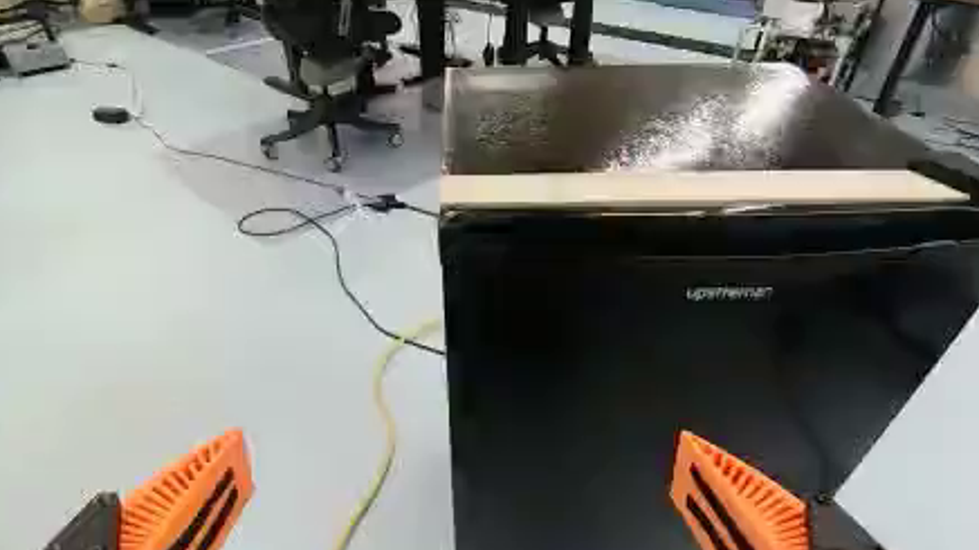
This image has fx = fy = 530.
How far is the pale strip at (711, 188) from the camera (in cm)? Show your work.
True span ≈ 41.6 cm
Edges: (441, 192), (944, 186)
Span in the image = √((944 - 441)² + (192 - 186)²) = 503 px
Distance from the camera = focal length · true span / span in the image = 530 · 41.6 / 503 = 43.8 cm
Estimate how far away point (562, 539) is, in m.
0.691
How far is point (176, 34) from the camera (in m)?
4.437
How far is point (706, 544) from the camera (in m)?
0.160
